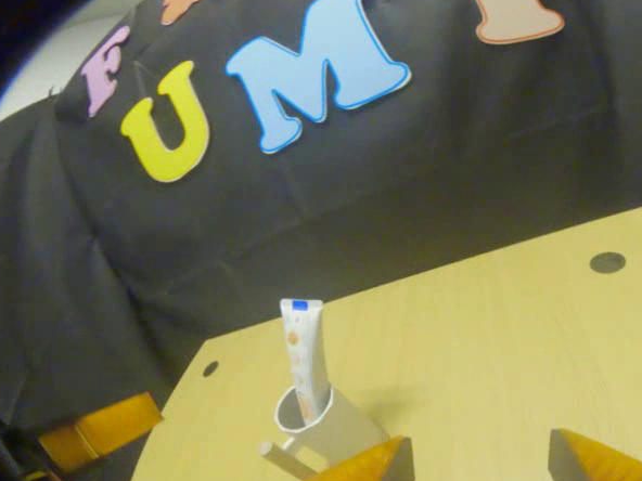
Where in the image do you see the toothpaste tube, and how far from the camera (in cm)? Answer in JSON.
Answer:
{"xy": [303, 353], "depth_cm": 30.0}

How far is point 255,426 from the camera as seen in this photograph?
506 mm

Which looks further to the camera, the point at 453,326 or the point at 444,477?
the point at 453,326

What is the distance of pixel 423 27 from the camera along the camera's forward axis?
0.516m

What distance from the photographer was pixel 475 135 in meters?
0.561

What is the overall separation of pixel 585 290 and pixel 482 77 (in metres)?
0.452

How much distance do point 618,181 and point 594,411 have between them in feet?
1.720

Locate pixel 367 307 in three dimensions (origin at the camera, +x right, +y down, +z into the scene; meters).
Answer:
(0.089, 0.149, 0.676)

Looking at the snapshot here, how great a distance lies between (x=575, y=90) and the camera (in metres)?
0.449

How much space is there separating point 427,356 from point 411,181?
1.239 ft

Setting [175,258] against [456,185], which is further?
[175,258]

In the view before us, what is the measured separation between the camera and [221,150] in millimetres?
790

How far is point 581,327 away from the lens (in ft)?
0.992

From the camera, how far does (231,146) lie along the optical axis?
0.776m

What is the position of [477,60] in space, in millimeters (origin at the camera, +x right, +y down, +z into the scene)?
(231, -378, 503)

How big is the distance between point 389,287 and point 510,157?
37.6 cm

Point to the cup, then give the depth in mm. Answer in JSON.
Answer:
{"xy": [330, 420], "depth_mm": 293}

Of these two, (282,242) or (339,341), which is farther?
(282,242)

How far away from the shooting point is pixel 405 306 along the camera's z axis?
594mm
